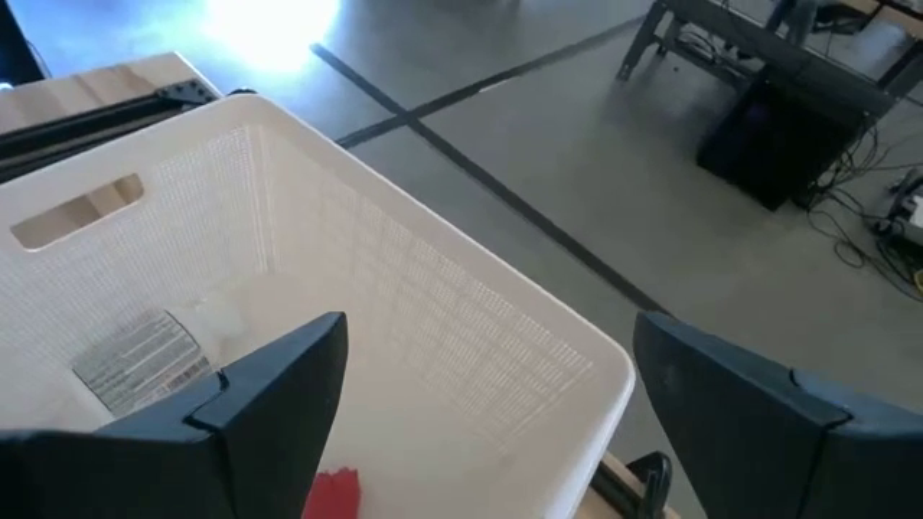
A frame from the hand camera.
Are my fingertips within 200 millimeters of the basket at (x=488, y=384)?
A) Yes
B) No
B
